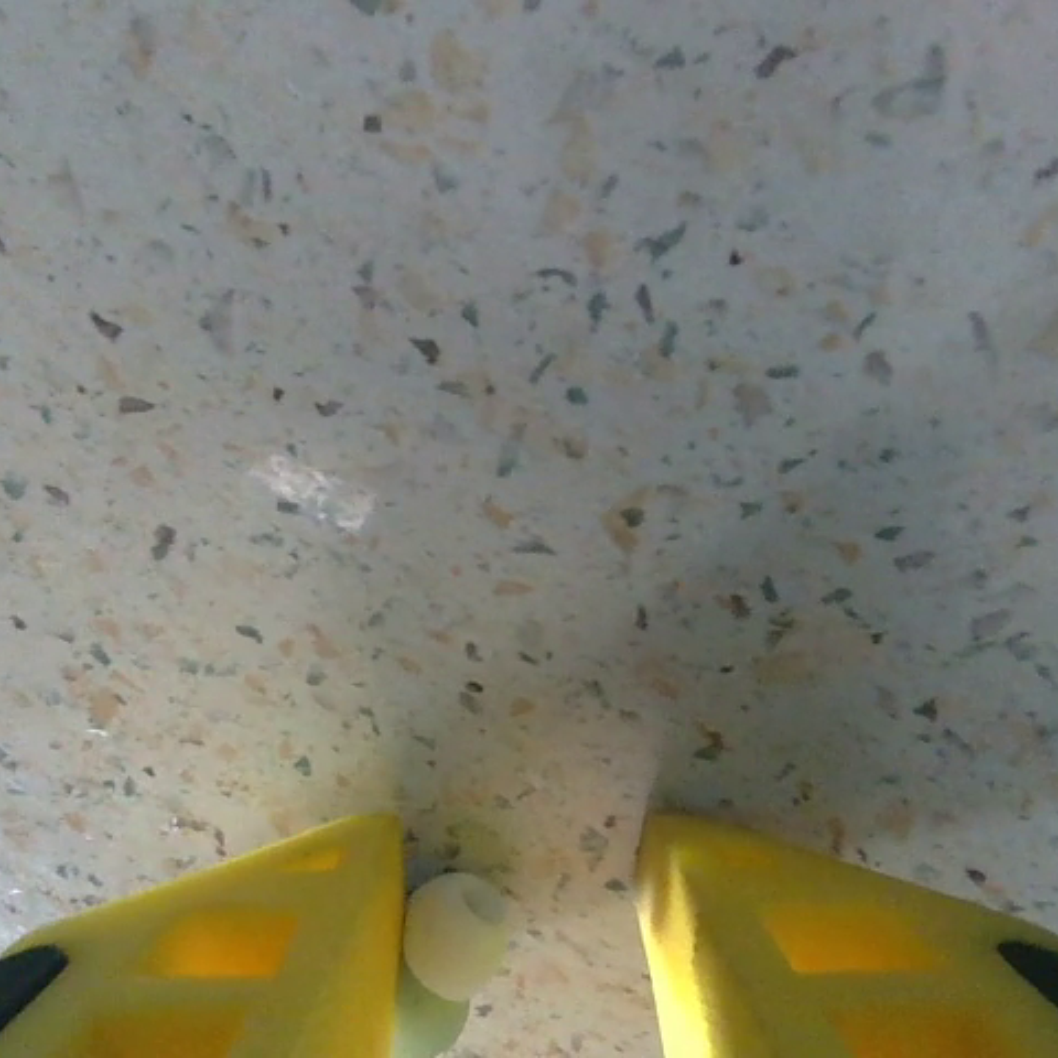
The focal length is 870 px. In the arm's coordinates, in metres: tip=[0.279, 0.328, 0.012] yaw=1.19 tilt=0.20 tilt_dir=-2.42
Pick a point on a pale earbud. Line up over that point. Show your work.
Pale earbud: pixel (448, 929)
Going straight down, the gripper lands at: (528, 846)
Gap right in the picture ≈ -0.006 m
Gap up in the picture ≈ -0.003 m
Picture right, in the arm's axes = (cos(yaw), sin(yaw)) = (cos(1.19), sin(1.19)) = (0.372, 0.928)
Picture up, in the arm's axes = (-sin(yaw), cos(yaw)) = (-0.928, 0.372)
Move = gap right × picture right + gap up × picture up = -0.006 × (0.372, 0.928) + (-0.003) × (-0.928, 0.372) = (0.001, -0.007) m
Goal = tip + move = (0.279, 0.328) + (0.001, -0.007) = (0.280, 0.321) m
Distance to move = √(0.001² + (-0.007)²) = 0.007 m
Lined up before the move (within 0.02 m)? 0.007 < 0.02, so yes
